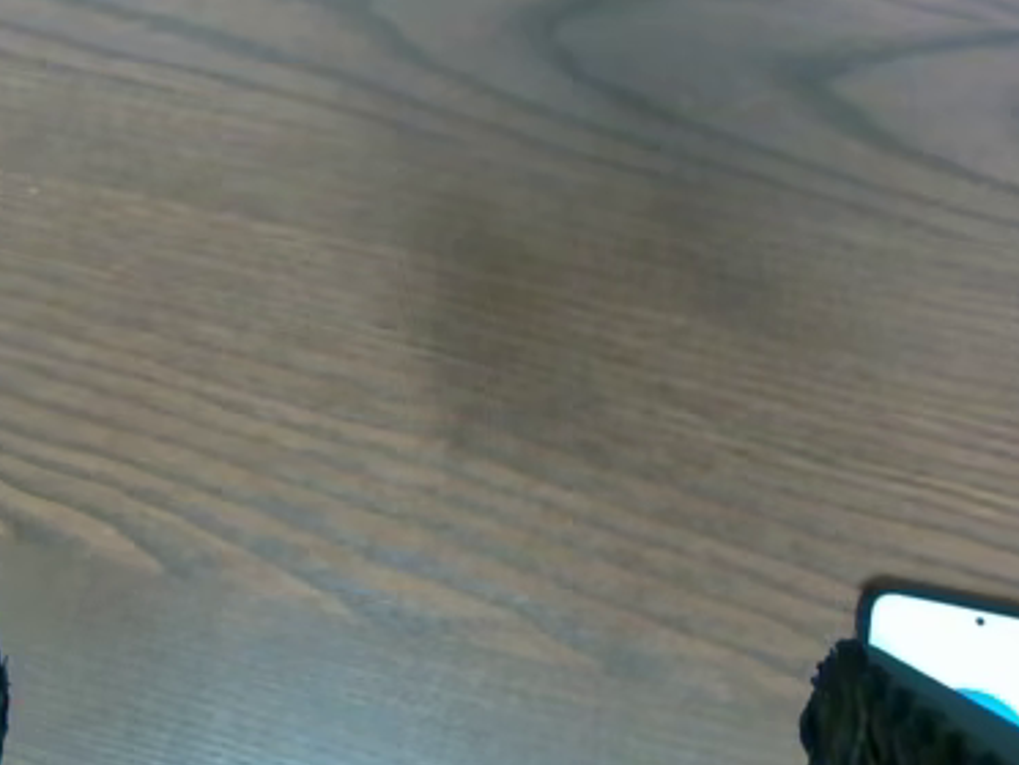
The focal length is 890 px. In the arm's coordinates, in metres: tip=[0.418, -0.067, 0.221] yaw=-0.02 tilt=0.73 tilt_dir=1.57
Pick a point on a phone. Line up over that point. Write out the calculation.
Phone: pixel (1009, 651)
Spot straight below the gripper: (410, 652)
Gap right in the image ≈ 0.201 m
Gap up in the image ≈ 0.001 m
Image right, in the arm's axes = (cos(yaw), sin(yaw)) = (cos(-0.02), sin(-0.02)) = (1.000, -0.020)
Image up, in the arm's axes = (-sin(yaw), cos(yaw)) = (0.020, 1.000)
Move = gap right × image right + gap up × image up = 0.201 × (1.000, -0.020) + 0.001 × (0.020, 1.000) = (0.201, -0.003) m
New position = tip + move = (0.418, -0.067) + (0.201, -0.003) = (0.619, -0.070) m
Length of the move = √(0.201² + (-0.003)²) = 0.201 m
Lined up before moving (within 0.02 m)? 0.201 ≥ 0.02, so no
